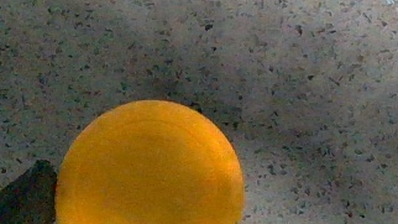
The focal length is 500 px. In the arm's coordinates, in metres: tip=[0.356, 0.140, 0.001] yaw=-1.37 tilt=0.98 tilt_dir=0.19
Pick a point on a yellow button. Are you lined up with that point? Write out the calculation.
Yellow button: pixel (150, 196)
Where the gripper would land if lowered vertically: (251, 181)
Offset right in the picture ≈ -0.020 m
Offset up in the picture ≈ -0.004 m
Picture right, in the arm's axes = (cos(yaw), sin(yaw)) = (cos(-1.37), sin(-1.37)) = (0.199, -0.980)
Picture up, in the arm's axes = (-sin(yaw), cos(yaw)) = (0.980, 0.199)
Move = offset right * picture right + offset up * picture up = -0.020 * (0.199, -0.980) + (-0.004) * (0.980, 0.199) = (-0.008, 0.019) m
Goal = tip + move = (0.356, 0.140) + (-0.008, 0.019) = (0.348, 0.159) m
Distance to move = sqrt((-0.008)^2 + 0.019^2) = 0.021 m
Lined up (within 0.02 m)? 0.021 >= 0.02, so no
